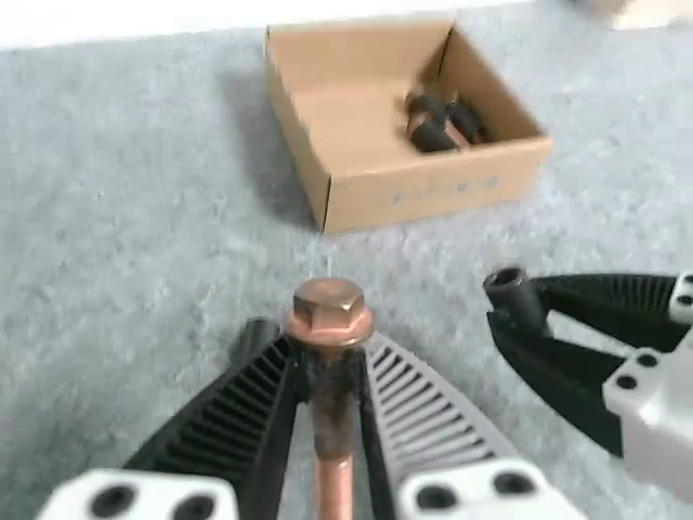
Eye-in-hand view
Input: How far does the camera sit from the point at (669, 282), in cm?
Output: approx. 17.0 cm
Input: Could you tell me how far apart the copper bolt at (327, 312) and the sleeve at (508, 288) really are, in cm?
Output: approx. 9.8 cm
Input: Give the depth of the copper bolt at (327, 312) relative to the camera. In cm, please.
Output: approx. 11.2 cm
Input: Is the sleeve at (508, 288) more than 30 cm from where the picture was taken? Yes or no?
Output: no
